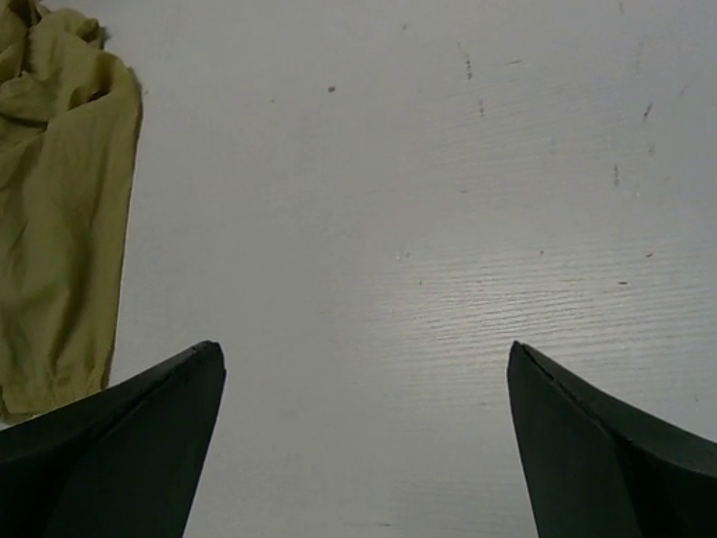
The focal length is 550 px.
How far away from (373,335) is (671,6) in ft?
0.950

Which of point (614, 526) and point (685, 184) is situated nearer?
point (614, 526)

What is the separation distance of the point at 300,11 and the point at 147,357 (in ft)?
1.059

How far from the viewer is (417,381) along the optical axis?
13.97 inches

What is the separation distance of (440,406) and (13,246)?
39.7 cm

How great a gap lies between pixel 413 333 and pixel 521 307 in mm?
73

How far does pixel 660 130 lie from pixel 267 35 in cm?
33.5

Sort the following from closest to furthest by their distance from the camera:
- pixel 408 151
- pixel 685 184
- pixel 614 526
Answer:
pixel 614 526 < pixel 685 184 < pixel 408 151

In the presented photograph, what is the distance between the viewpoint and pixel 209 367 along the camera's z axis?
0.456 feet

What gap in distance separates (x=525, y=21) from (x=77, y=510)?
1.331ft

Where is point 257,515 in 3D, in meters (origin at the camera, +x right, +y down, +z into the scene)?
(-0.071, 0.174, 0.381)

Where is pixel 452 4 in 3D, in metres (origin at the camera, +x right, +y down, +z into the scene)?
(0.072, -0.200, 0.417)

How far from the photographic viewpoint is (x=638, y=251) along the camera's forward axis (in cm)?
31.6

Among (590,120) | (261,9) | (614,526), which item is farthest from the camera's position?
(261,9)

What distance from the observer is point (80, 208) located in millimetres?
513

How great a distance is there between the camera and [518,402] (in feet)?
0.450

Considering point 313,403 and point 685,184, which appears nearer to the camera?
point 685,184

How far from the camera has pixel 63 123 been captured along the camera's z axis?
0.528m

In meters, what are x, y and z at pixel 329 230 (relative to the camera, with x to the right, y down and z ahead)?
(-0.021, -0.028, 0.414)

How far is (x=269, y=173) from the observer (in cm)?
45.2

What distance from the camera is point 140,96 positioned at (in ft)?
1.789

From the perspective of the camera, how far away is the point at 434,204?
38.2cm

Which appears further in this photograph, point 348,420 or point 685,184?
point 348,420
